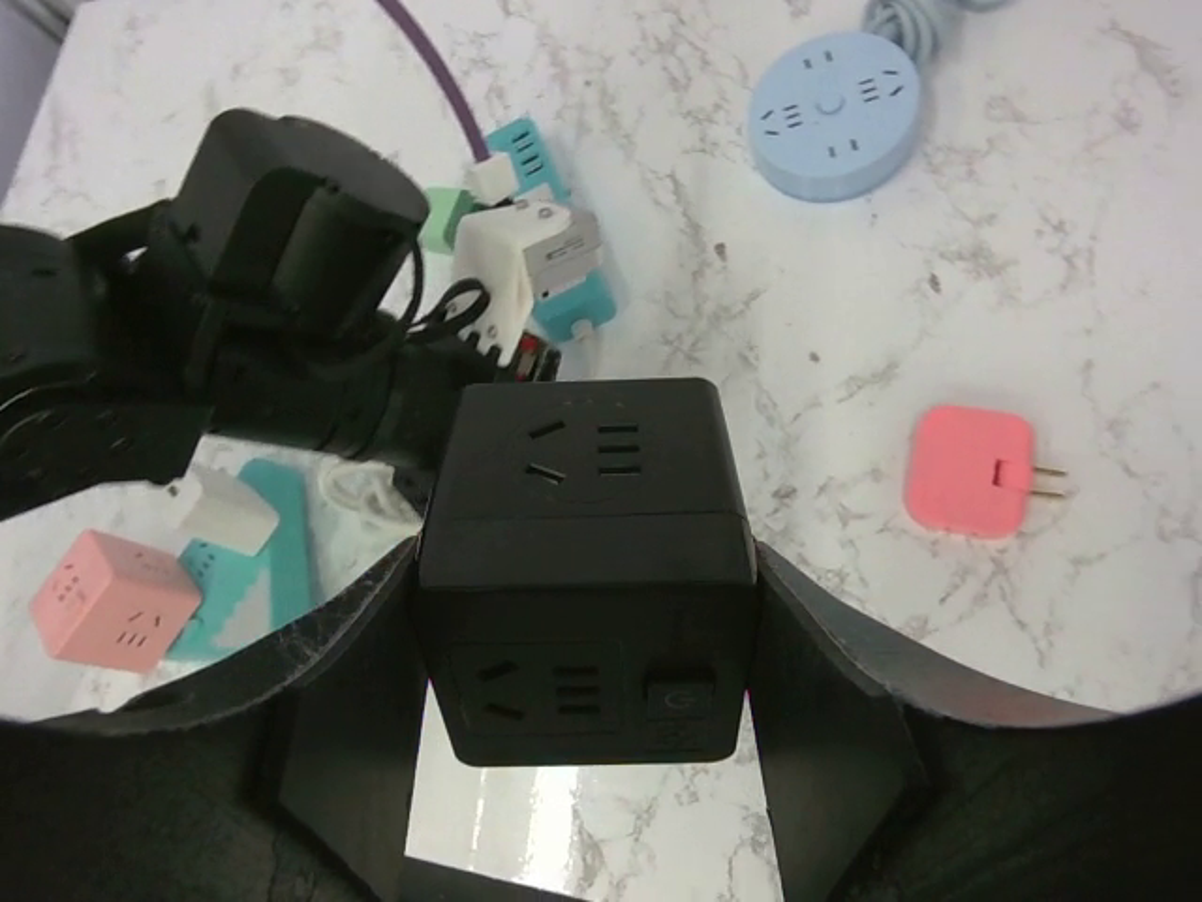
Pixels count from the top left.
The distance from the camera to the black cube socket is 4.9 in.
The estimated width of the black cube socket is 2.2 in.
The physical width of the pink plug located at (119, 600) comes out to 3.1 in.
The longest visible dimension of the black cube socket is 3.0 in.
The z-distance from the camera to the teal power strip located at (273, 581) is 17.5 in.
